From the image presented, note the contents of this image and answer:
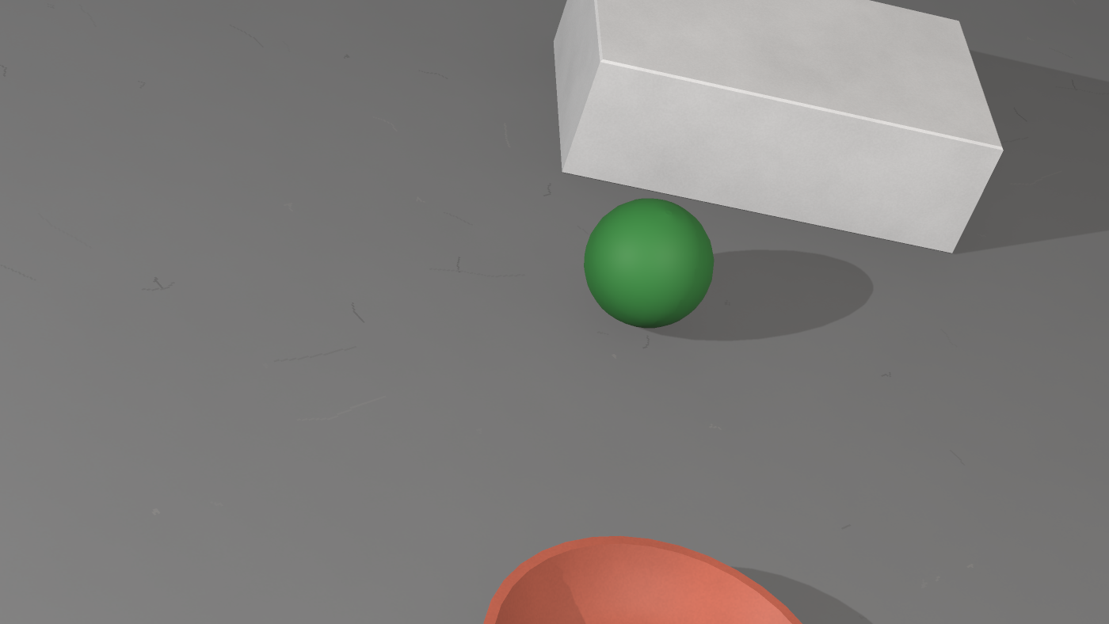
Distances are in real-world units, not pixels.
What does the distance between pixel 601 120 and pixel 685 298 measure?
9.4 cm

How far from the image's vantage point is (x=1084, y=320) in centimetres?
79.8

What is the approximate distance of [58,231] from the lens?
0.675m

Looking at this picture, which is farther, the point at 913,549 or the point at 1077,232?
the point at 1077,232

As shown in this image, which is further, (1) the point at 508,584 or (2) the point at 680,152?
(2) the point at 680,152

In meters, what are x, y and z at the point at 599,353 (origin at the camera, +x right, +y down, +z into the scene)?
(0.015, 0.014, 0.703)

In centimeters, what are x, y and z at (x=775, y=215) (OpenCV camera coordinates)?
(8.1, -3.5, 79.2)

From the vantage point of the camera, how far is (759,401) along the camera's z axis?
707 mm

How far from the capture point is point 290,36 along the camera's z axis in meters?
0.796

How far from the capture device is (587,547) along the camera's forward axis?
1.978ft

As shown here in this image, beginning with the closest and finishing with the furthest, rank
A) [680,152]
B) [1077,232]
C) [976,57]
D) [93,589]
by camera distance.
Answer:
[93,589], [680,152], [1077,232], [976,57]

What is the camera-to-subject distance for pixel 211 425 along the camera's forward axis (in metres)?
0.628

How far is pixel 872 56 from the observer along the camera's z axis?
0.802 m

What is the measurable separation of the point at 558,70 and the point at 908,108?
5.30 inches

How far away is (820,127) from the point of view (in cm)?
76.8

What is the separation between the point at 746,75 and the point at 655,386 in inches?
5.20

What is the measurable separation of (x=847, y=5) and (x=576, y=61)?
11.4cm
